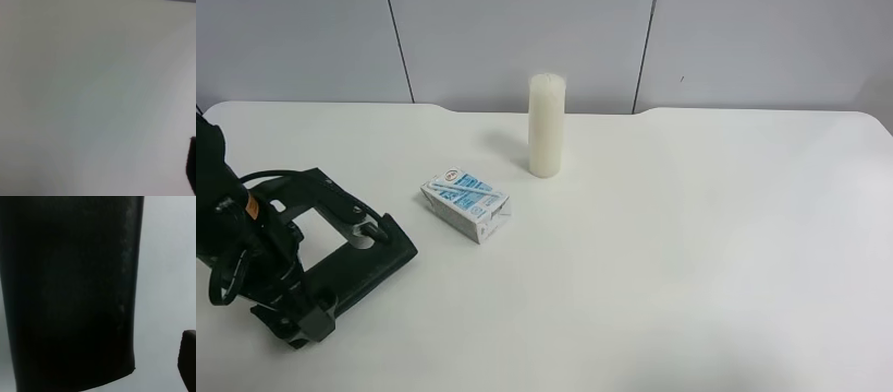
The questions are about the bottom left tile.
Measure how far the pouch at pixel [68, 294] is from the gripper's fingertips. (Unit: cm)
2.8

